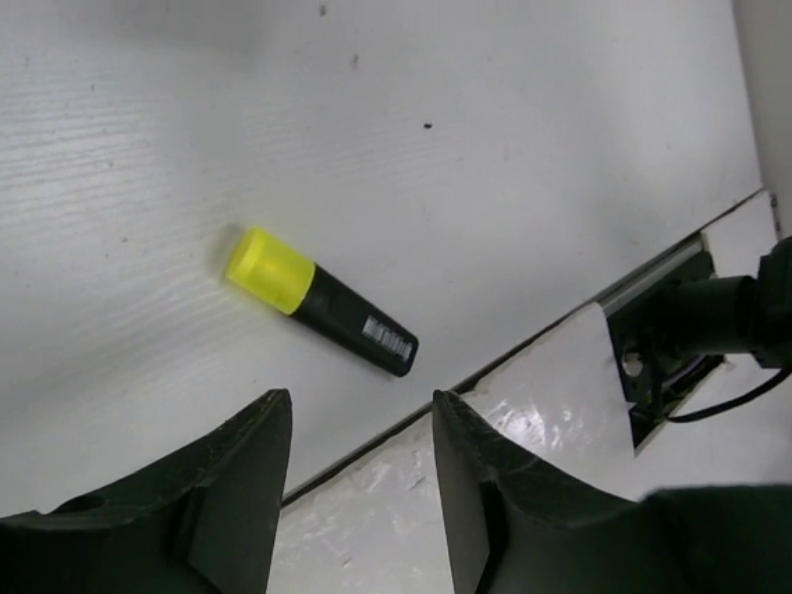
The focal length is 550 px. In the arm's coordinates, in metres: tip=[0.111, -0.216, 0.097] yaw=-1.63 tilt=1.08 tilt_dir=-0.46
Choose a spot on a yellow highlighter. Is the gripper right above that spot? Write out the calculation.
Yellow highlighter: pixel (279, 274)
Where the gripper would land: (224, 392)
Error right in the image ≈ 0.018 m
Error up in the image ≈ 0.050 m
Image right, in the arm's axes = (cos(yaw), sin(yaw)) = (cos(-1.63), sin(-1.63)) = (-0.059, -0.998)
Image up, in the arm's axes = (-sin(yaw), cos(yaw)) = (0.998, -0.059)
Move = error right · image right + error up · image up = 0.018 · (-0.059, -0.998) + 0.050 · (0.998, -0.059) = (0.049, -0.021) m
Target = tip + move = (0.111, -0.216) + (0.049, -0.021) = (0.160, -0.237) m
Distance to move = √(0.049² + (-0.021)²) = 0.053 m
Lined up (within 0.02 m)? 0.053 ≥ 0.02, so no
